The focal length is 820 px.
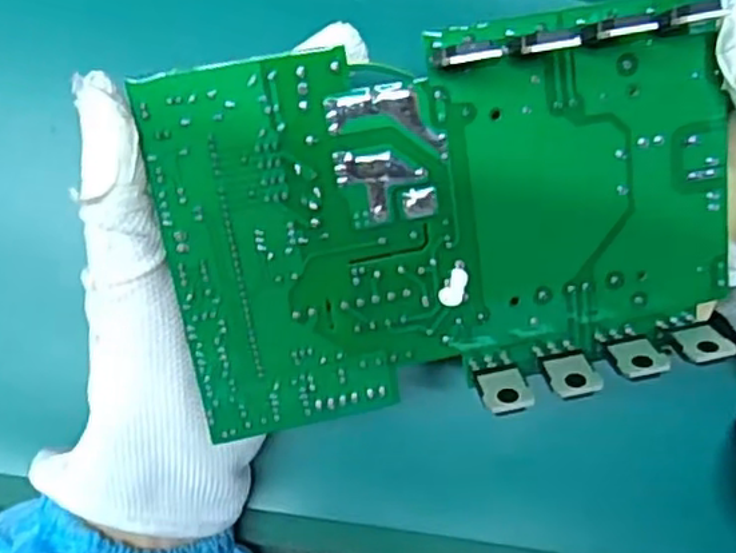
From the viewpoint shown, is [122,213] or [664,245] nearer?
[122,213]

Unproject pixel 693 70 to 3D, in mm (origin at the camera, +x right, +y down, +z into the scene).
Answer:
(103, -65, 252)

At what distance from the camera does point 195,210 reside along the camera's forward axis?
241 millimetres

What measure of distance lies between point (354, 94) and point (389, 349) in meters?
0.082

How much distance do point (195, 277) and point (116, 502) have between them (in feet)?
0.258

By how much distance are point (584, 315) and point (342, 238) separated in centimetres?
8.7

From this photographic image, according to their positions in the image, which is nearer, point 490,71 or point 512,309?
point 490,71

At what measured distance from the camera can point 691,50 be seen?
0.251 m

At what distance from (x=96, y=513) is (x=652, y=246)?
0.653 ft

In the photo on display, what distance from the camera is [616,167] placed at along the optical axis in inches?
10.12

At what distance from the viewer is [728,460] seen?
33.1 cm

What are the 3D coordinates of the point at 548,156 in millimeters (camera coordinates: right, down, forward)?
(57, -38, 254)

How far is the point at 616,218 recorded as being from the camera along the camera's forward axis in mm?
263

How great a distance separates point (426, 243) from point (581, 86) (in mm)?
68

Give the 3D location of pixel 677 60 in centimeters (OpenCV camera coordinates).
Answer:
(9.7, -6.8, 25.1)

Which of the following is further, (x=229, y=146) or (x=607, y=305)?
(x=607, y=305)

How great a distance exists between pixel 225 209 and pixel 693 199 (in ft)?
0.495

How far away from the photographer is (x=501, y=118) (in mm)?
248

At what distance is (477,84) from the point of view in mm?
243

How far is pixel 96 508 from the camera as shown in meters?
0.262

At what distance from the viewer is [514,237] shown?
0.260 meters
